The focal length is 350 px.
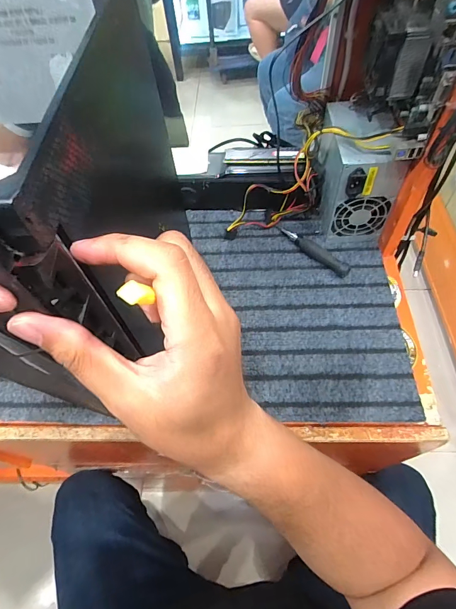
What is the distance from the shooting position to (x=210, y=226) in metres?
0.617

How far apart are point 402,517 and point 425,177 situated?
14.45 inches

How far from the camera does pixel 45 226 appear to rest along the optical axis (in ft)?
0.480

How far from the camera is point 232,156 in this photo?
57.7 cm

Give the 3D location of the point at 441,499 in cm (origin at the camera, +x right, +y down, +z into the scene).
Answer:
(64.8, 59.1, 107.4)

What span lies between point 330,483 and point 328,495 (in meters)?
0.010

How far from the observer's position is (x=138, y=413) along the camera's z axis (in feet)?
0.566

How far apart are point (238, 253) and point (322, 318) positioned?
0.170m

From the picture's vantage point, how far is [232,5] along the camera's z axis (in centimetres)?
223.8

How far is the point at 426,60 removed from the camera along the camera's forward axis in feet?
1.228

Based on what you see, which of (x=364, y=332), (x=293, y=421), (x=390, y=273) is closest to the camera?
(x=293, y=421)

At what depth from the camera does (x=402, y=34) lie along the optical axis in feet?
1.177

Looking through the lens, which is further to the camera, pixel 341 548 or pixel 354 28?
pixel 354 28

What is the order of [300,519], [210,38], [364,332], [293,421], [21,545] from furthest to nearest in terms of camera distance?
[210,38] > [21,545] > [364,332] > [293,421] > [300,519]

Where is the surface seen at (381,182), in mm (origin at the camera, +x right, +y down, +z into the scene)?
(204, -162, 470)

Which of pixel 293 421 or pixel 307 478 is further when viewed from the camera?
pixel 293 421

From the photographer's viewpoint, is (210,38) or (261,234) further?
(210,38)

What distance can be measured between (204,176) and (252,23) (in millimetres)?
1895

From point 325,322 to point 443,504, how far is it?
96.4 centimetres

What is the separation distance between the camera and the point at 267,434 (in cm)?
22.9

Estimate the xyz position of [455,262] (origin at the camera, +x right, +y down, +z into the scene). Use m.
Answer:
(0.760, -0.140, 1.183)

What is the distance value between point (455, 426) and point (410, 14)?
1.181 m

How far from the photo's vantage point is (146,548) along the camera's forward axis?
0.568 metres
